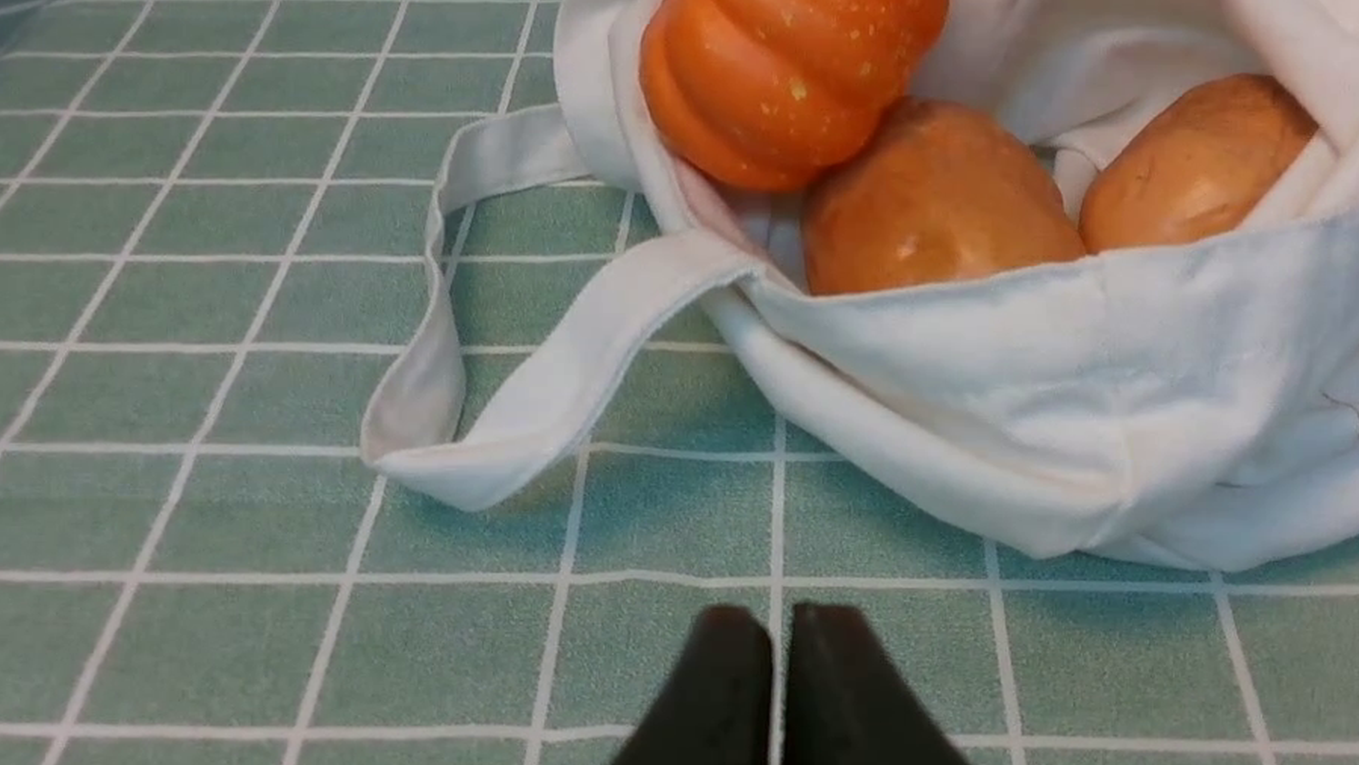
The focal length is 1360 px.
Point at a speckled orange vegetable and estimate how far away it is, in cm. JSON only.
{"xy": [803, 8], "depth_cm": 28.5}
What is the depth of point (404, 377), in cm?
32.5
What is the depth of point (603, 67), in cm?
35.4
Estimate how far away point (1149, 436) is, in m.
0.250
